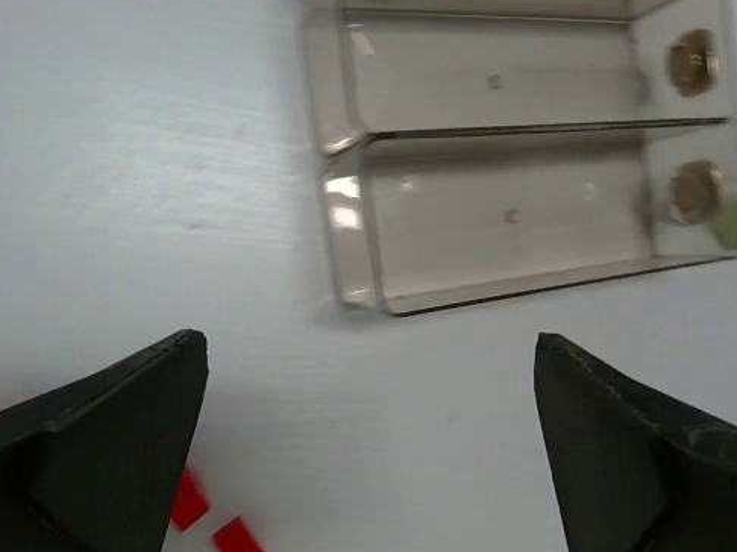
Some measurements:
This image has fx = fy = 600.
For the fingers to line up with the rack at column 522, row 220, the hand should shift 3.3 in right.
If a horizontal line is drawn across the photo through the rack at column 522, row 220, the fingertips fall below it.
